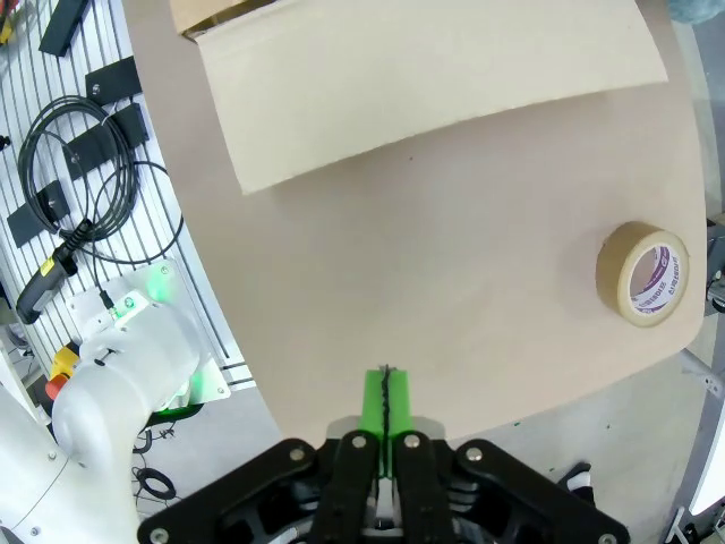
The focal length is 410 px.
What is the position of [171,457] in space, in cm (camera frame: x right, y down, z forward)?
(-93.7, 85.9, 169.8)

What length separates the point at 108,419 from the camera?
1.174 feet

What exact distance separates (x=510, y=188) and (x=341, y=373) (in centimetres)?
26.3

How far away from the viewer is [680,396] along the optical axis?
154.5cm

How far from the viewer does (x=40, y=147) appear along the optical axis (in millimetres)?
479

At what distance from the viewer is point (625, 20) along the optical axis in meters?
0.215

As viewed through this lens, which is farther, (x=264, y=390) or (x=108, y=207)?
(x=108, y=207)

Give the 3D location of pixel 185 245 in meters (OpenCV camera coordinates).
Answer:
(-0.255, -0.052, 0.541)

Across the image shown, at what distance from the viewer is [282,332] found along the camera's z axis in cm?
42.1

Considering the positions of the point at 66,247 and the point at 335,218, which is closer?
the point at 335,218

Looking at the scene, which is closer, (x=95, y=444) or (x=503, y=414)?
(x=95, y=444)

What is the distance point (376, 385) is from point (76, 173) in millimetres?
596

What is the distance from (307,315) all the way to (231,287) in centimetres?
8.5

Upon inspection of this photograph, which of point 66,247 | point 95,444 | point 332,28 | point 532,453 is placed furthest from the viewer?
point 532,453

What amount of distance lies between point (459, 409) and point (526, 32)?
397 millimetres

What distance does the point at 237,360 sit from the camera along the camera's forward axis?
23.61 inches

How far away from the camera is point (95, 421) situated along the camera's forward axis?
0.345m

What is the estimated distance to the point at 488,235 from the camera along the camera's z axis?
15.29 inches

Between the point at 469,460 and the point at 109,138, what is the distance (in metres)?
0.593

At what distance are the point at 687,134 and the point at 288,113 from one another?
44.7cm

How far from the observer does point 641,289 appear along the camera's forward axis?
0.408 m

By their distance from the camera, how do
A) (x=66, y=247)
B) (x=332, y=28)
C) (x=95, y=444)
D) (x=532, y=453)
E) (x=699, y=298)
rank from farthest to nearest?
(x=532, y=453)
(x=66, y=247)
(x=699, y=298)
(x=95, y=444)
(x=332, y=28)

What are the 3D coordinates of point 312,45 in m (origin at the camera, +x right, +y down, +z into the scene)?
(-0.034, -0.156, 0.235)
